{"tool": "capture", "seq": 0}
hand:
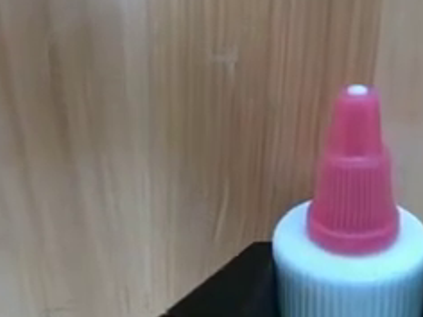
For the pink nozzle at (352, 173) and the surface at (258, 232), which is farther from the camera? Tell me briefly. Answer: The surface at (258, 232) is the more distant one.
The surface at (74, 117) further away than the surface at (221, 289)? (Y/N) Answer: Y
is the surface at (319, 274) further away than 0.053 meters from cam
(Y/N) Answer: Y
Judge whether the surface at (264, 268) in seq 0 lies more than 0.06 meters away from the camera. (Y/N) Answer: Y
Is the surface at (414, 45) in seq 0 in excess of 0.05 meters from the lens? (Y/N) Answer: Y
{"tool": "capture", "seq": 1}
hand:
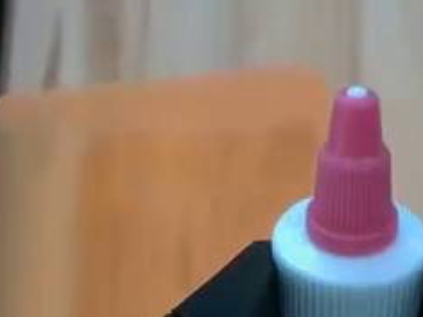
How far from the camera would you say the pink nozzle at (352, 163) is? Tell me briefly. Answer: About 0.086 meters.
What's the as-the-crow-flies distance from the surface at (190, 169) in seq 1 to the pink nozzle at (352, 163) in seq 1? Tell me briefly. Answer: I'd say 0.250 meters.
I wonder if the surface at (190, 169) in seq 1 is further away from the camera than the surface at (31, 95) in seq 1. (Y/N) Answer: N
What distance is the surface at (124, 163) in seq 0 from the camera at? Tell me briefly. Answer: About 0.111 meters from the camera.
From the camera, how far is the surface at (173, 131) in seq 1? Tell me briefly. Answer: Close to 0.343 meters.
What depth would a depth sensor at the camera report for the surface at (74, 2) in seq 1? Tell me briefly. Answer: 0.391 meters, roughly.
